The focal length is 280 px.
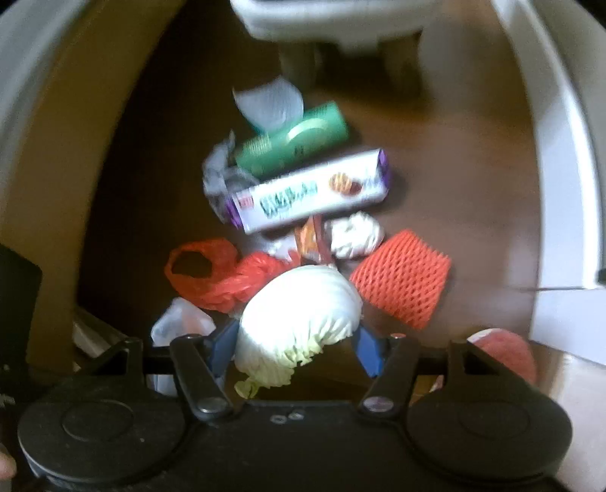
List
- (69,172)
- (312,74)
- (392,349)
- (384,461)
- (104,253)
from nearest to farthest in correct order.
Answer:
(384,461) → (392,349) → (69,172) → (312,74) → (104,253)

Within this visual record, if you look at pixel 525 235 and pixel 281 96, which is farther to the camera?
pixel 281 96

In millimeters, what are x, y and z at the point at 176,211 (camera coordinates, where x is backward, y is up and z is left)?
(-417, 78, 195)

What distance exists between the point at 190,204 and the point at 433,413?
0.427m

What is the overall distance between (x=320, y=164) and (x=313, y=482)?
0.357 metres

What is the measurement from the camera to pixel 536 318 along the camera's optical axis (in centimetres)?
25.6

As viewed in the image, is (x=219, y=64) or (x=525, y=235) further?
(x=219, y=64)

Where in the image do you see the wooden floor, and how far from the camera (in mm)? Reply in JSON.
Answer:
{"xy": [454, 158], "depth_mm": 303}

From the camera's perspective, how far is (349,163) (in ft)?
0.962

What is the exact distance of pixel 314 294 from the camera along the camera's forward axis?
12.0cm

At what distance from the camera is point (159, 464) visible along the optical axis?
0.117 feet

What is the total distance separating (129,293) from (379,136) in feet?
1.567

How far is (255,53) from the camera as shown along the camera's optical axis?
389 mm

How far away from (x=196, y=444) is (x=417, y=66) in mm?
460

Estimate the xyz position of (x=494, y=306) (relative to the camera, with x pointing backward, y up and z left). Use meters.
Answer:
(-0.283, -0.057, -0.240)

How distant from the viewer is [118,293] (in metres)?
0.448

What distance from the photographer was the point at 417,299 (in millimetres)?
276

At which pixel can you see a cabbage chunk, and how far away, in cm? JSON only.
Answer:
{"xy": [299, 317], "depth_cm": 11.6}

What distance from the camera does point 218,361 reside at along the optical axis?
0.099 meters
